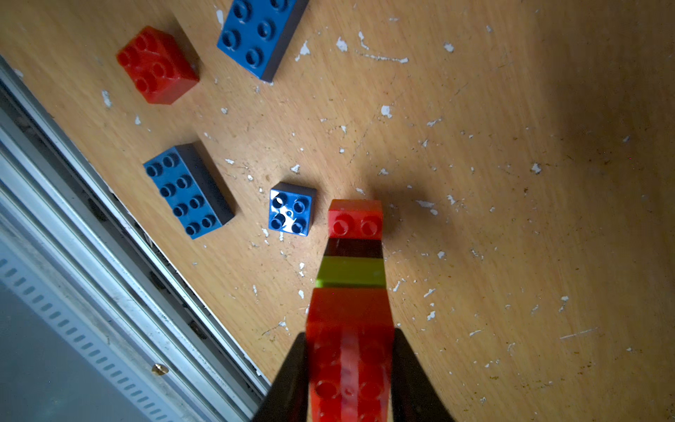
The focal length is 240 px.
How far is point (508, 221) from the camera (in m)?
0.19
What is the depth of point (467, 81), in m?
0.16
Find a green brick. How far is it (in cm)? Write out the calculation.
Location: (343, 271)
Edges: (318, 271), (384, 272)
Apparent span = √((384 - 318)² + (272 - 271)²) = 66 px
Actual span ≈ 2.9 cm
Depth = focal length × actual span / apparent span = 240 × 2.9 / 66 = 10.5 cm
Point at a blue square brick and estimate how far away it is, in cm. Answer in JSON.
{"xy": [177, 170], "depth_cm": 17.3}
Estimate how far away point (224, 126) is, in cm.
17.8
